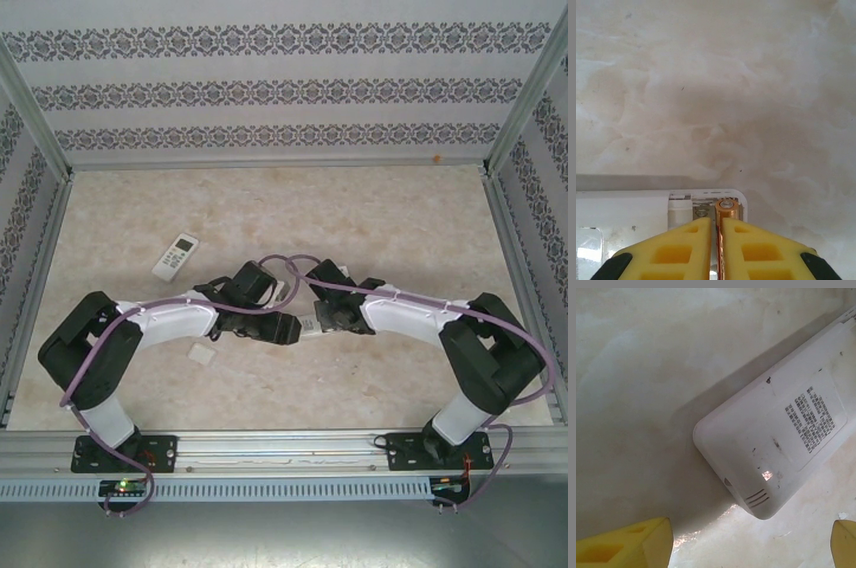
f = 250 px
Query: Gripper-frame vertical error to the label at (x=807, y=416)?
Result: 3.2 cm up
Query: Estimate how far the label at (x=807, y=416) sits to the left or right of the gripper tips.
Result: 2.5 cm right
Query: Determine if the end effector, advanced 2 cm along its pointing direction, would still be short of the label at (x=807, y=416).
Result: yes
